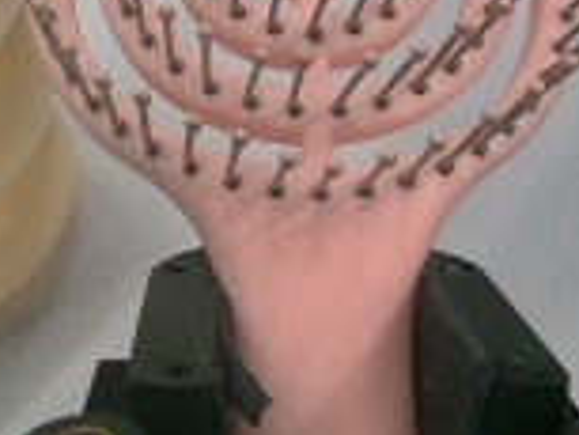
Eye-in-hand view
**Question:** Give the 3D distance separating the spot at pixel (497,141) and the spot at pixel (259,281). Answer in cm.
**Answer:** My estimate is 3.1 cm.

**Question:** what is distance of the spot at pixel (497,141) to the camera
Answer in cm.
**Answer:** 9.5 cm.

**Question:** Say which is more distant from the camera: the spot at pixel (259,281) or the spot at pixel (569,315).
**Answer:** The spot at pixel (569,315) is farther.

**Question:** What depth would a depth sensor at the camera report for the spot at pixel (240,315), in cm?
**Answer:** Estimated at 9.1 cm.

**Question:** Quick one: depth of the spot at pixel (297,247), in cm?
**Answer:** Somewhere near 8.8 cm.

**Question:** Is it more than 4 cm from the camera to the spot at pixel (357,262)? (yes/no)
**Answer:** Yes

